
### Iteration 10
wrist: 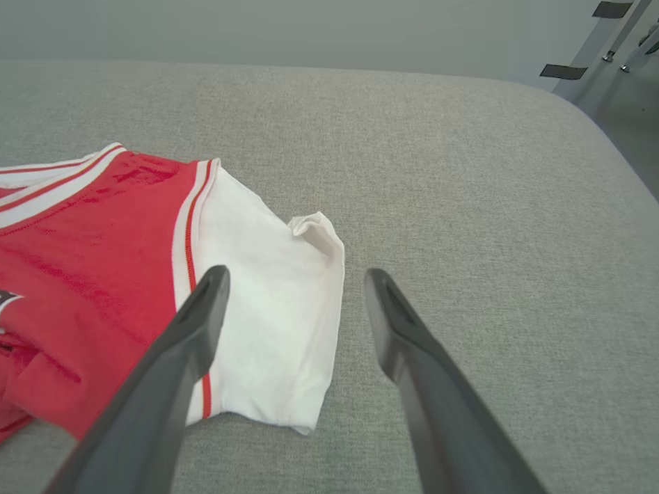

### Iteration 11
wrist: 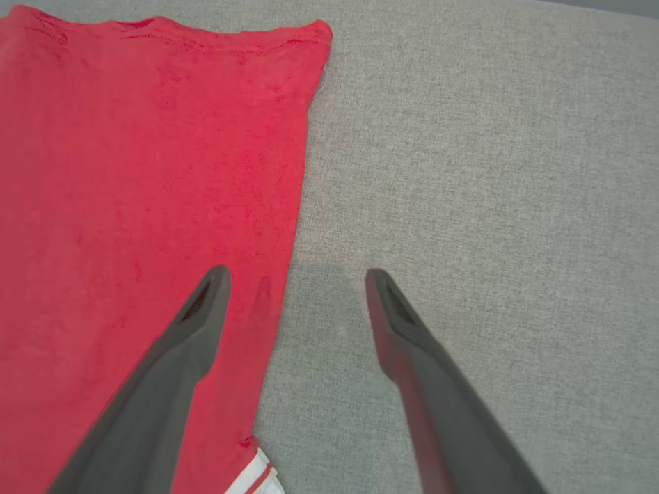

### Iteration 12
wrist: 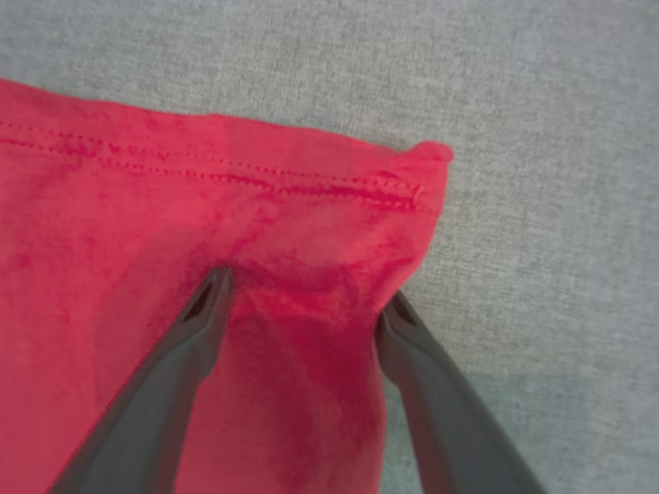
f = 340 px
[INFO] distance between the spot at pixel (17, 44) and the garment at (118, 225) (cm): 6.4
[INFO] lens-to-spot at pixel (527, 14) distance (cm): 9.9
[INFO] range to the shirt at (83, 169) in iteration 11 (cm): 21.7
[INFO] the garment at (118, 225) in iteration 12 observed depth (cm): 9.0
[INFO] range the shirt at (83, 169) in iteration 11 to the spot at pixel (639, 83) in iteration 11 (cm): 38.3
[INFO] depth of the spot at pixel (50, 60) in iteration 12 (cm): 8.7
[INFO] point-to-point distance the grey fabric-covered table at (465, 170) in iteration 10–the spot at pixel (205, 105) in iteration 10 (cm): 22.4
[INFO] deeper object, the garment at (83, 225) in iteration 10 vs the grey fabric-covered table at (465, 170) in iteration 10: grey fabric-covered table
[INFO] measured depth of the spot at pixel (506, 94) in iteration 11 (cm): 23.6
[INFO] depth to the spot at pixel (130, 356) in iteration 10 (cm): 14.3
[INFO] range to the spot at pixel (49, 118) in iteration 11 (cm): 22.1
